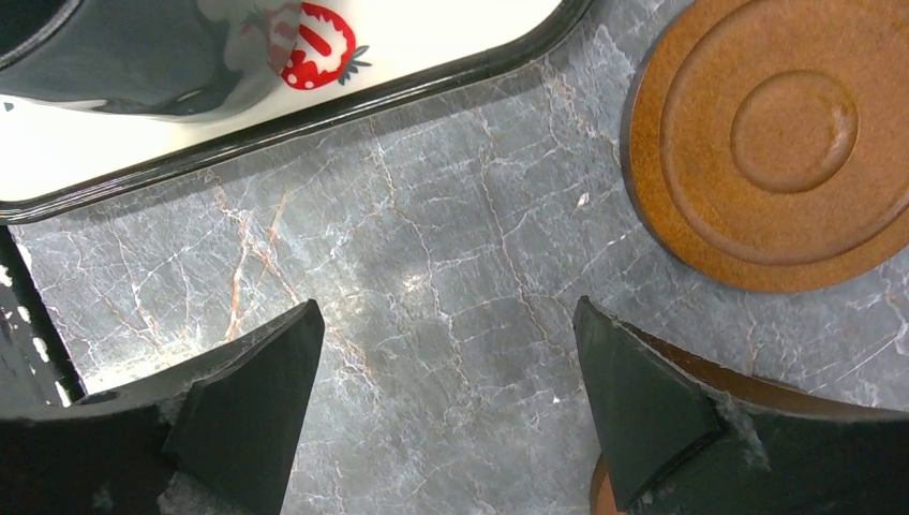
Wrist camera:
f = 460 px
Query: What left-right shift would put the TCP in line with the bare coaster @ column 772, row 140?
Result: Right 4.4 inches
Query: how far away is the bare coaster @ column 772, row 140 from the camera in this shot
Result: Approximately 6.2 inches
